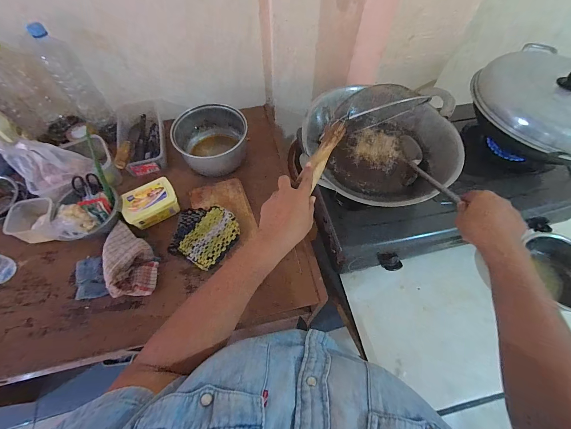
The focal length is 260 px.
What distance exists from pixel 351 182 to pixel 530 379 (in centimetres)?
42.4

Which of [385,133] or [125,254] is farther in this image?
[385,133]

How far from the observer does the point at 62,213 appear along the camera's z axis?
632 mm

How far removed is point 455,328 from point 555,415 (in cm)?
41.4

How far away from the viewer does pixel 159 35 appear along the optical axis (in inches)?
28.04

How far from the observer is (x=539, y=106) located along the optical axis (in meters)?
0.610

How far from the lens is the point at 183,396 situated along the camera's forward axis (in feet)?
0.746

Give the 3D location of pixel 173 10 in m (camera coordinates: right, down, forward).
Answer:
(-0.285, -0.519, 0.671)

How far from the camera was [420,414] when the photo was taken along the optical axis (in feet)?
0.771

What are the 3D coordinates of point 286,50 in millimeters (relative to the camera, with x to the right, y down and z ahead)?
(2, -493, 792)

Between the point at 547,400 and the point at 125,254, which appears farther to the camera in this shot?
the point at 125,254

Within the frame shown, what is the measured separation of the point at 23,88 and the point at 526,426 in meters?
1.179

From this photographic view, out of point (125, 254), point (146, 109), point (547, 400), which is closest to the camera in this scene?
point (547, 400)

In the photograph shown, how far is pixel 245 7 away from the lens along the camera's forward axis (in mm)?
705

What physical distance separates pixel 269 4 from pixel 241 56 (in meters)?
0.159

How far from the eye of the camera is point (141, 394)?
0.242m

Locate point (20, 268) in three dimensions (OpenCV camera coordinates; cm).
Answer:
(-65.4, 13.3, 65.0)

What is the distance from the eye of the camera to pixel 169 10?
0.673 meters

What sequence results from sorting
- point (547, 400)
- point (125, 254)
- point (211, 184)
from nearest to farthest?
point (547, 400), point (125, 254), point (211, 184)

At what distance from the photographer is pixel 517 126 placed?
24.16 inches

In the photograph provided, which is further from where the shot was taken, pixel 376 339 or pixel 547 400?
pixel 376 339

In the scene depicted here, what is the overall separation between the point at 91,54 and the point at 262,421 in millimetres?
910

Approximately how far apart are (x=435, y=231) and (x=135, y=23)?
916 millimetres
